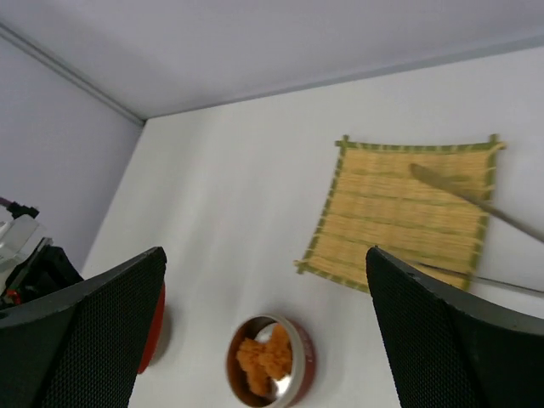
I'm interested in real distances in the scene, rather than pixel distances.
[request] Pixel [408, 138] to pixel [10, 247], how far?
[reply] Straight line: 48.1 cm.
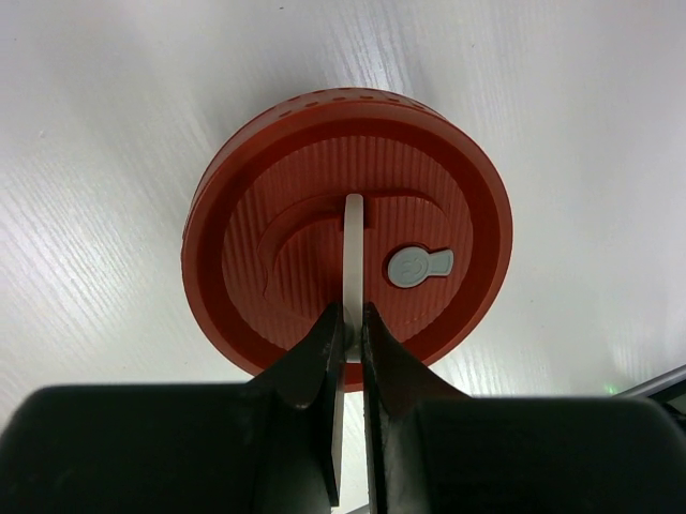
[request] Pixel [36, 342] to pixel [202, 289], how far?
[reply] Straight line: 14.4 cm.
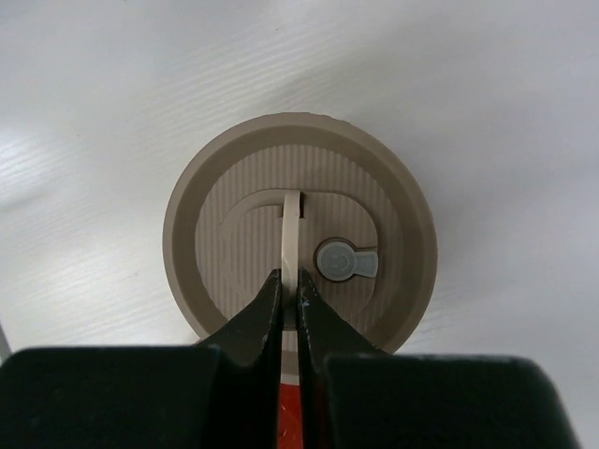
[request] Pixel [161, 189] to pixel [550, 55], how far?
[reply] Straight line: 22.1 cm.
